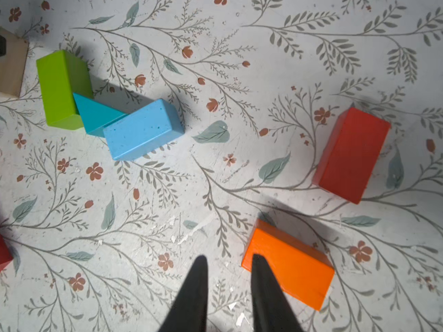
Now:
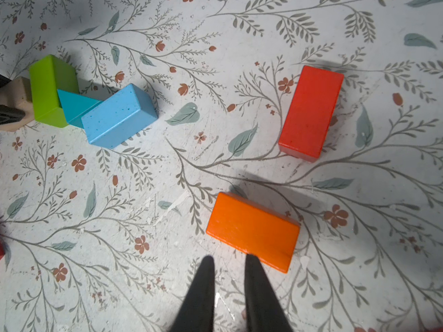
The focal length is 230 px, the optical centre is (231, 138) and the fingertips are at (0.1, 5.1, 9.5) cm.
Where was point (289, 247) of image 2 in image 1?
[323, 288]
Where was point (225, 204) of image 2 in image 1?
[262, 241]
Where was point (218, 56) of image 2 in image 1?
[252, 74]
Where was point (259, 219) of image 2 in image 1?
[296, 258]
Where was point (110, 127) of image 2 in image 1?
[137, 145]
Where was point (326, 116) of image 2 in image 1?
[370, 163]
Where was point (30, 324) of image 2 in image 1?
[46, 330]
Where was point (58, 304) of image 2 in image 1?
[76, 313]
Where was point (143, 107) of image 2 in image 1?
[174, 126]
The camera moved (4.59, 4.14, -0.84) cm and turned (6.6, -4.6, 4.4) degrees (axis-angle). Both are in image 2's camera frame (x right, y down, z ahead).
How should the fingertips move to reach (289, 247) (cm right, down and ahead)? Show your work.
Match in image 1: (323, 288)
Lens distortion: small
With the camera's turn undone = (323, 288) rotated by (-6.6, 4.6, -4.4) degrees = (369, 327)
Shift in x = 369 - 289 = 80 px
Pixels from centre = 369 - 231 = 138 px
Depth = (focal length × move right - pixels from centre × move ahead) / shift = (230 × 4.59 - 138 × (-0.84)) / 80 = (1055.7 - (-115.92)) / 80 = 1171.62 / 80 = 14.6 cm
Right of the camera ≈ 3.6 cm
Down from the camera ≈ 6.4 cm
From the fingertips = (right, down, depth) - fingertips = (3.6, 6.4, 14.6) - (0.1, 5.1, 9.5) = (3.5, 1.3, 5.1) cm
Between the fingers? no
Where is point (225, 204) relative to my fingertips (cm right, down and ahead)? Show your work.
Match in image 1: (262, 241)
Lens distortion: small
With the camera's turn undone = (262, 241) rotated by (-6.6, 4.6, -4.4) degrees = (293, 273)
Shift in y = 273 - 204 = 69 px
Pixels from centre = 273 - 138 = 135 px
Depth = (focal length × move down - pixels from centre × move ahead) / shift = (230 × 4.14 - 135 × (-0.84)) / 69 = (952.2 - (-113.4)) / 69 = 1065.6 / 69 = 15.4 cm
Right of the camera ≈ -0.4 cm
Down from the camera ≈ 4.1 cm
From the fingertips = (right, down, depth) - fingertips = (-0.4, 4.1, 15.4) - (0.1, 5.1, 9.5) = (-0.5, -1.0, 5.9) cm
Between the fingers? no
